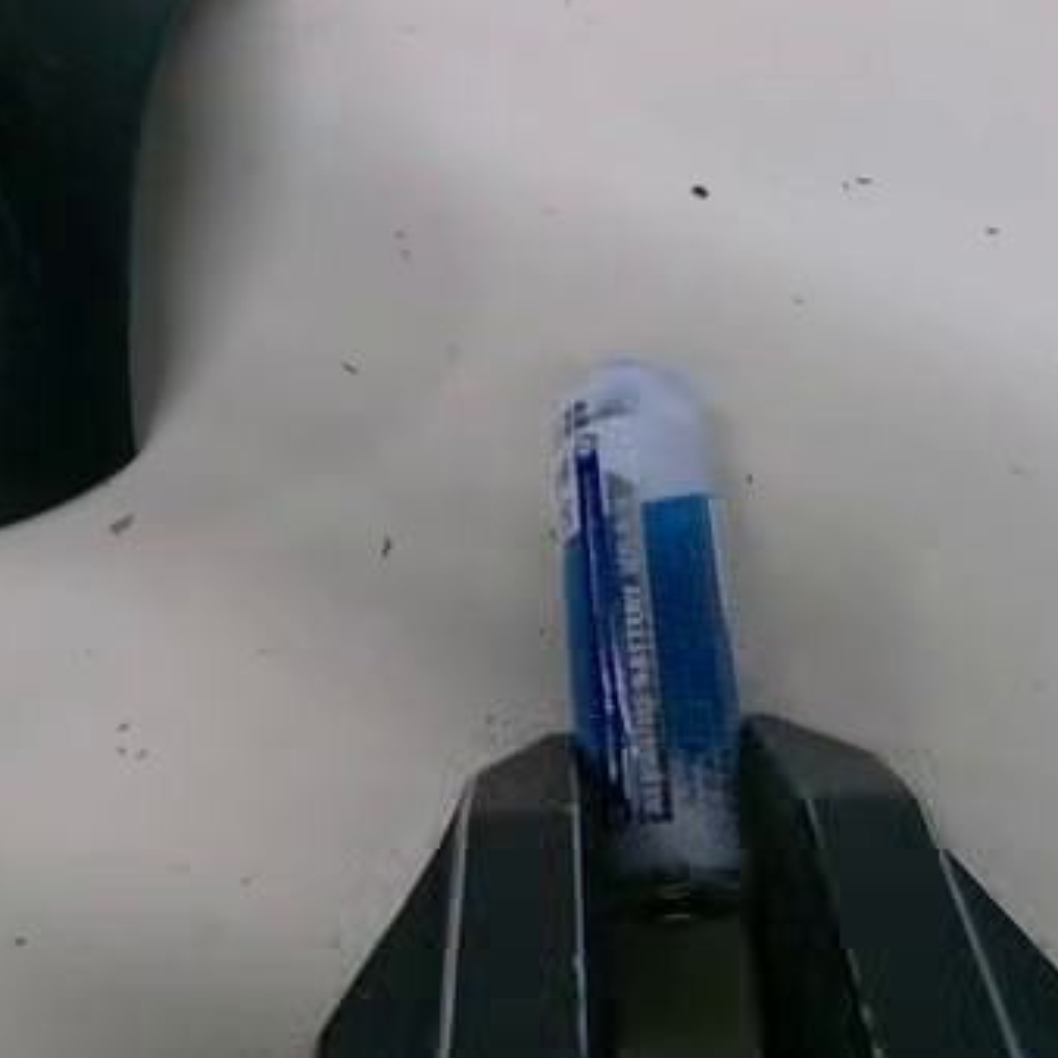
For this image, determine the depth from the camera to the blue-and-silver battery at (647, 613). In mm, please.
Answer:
99 mm.
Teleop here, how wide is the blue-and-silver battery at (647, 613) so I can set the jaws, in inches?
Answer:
0.5 in.
